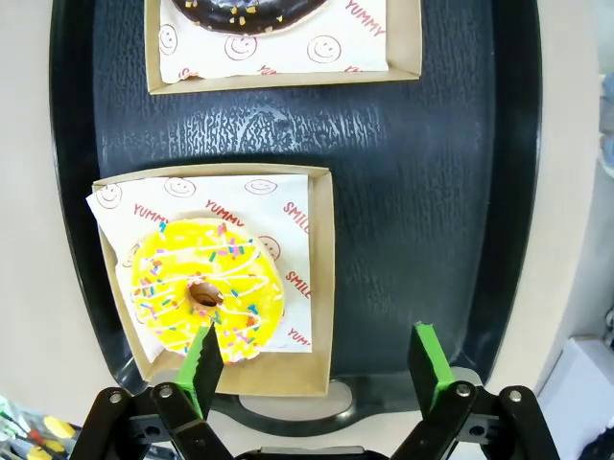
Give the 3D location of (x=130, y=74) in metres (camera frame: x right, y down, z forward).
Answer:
(-0.107, -0.099, 0.175)

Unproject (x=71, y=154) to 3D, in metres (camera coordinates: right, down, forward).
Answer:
(-0.147, -0.051, 0.177)

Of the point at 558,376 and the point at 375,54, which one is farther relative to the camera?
the point at 558,376

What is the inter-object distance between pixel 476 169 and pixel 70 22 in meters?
0.27

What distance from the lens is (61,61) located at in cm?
15.4

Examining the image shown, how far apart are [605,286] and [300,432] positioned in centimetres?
173.6

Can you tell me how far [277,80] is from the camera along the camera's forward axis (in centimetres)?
15.4

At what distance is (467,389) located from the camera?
0.283 feet

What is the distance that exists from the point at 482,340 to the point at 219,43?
0.822 feet

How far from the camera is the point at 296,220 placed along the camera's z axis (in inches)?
6.84

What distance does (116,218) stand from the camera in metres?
0.17

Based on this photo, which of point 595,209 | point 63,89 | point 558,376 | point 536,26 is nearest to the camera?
point 536,26

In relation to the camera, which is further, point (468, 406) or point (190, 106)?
point (190, 106)

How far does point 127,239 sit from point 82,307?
11.7cm

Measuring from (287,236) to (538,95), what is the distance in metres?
0.16

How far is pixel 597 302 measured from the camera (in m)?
1.25

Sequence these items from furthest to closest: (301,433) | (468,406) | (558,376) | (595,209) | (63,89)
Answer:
(558,376), (595,209), (301,433), (63,89), (468,406)

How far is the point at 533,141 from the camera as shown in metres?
0.16

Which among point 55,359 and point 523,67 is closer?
point 523,67

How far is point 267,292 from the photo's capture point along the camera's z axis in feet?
0.59

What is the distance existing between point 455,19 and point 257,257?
0.18 metres

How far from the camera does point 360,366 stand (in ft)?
0.81

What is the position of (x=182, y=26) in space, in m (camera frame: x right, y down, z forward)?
(-0.062, -0.105, 0.143)
